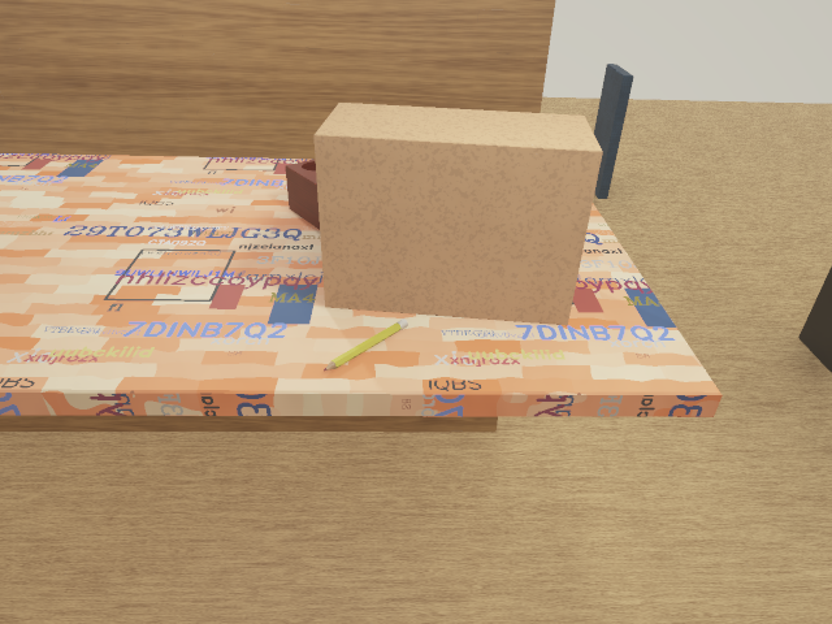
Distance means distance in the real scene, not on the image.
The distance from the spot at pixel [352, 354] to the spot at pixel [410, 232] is 12.9 cm.
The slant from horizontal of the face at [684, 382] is 0 degrees.
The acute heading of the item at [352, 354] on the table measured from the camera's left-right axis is 48 degrees.
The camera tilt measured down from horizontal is 33 degrees.
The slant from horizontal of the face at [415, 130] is 0 degrees.
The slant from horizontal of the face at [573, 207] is 90 degrees.
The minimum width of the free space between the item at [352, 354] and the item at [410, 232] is 2.0 cm.
